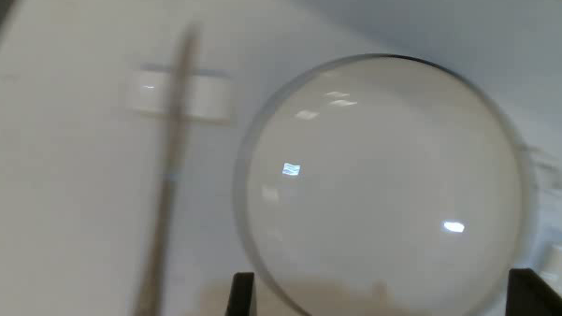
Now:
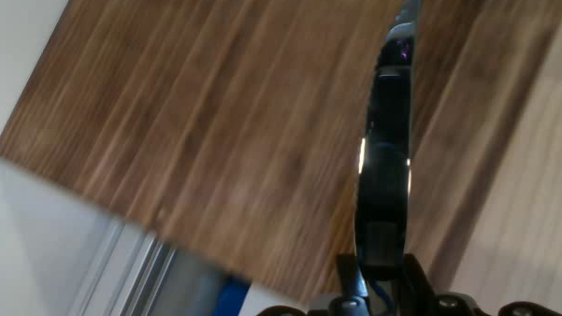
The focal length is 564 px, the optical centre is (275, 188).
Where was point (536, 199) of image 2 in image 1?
out of view
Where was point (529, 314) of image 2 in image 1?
on the gripper
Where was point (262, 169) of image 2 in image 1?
out of view
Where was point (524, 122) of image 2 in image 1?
out of view
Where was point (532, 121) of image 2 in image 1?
out of view
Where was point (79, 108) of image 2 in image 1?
out of view
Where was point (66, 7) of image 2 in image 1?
out of view
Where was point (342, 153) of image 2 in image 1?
out of view
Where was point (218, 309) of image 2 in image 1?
out of view
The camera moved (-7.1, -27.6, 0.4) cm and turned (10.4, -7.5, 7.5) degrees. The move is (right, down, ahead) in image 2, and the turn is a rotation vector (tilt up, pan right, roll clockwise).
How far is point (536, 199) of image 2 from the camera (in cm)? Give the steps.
Same point in image 1: out of view, so can't triangulate
Depth ≈ 34.5 cm
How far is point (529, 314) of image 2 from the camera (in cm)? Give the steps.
Same point in image 1: it moves with the camera, so can't triangulate
Depth ≈ 13.4 cm
